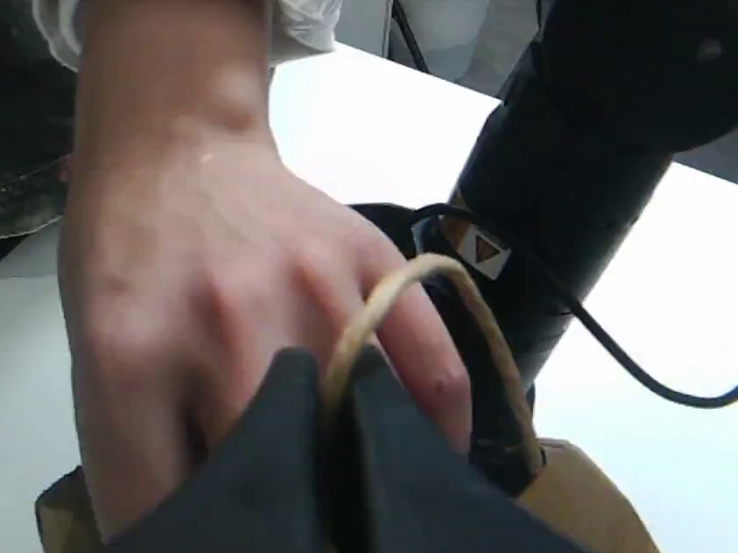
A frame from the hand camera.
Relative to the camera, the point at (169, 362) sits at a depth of 173 millimeters.
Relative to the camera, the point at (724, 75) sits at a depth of 196 millimeters.
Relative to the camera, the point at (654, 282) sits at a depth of 595 millimeters.
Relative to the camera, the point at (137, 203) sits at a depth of 191 millimeters.
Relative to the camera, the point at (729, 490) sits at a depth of 498 millimeters.
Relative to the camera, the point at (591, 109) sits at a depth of 215 millimeters.
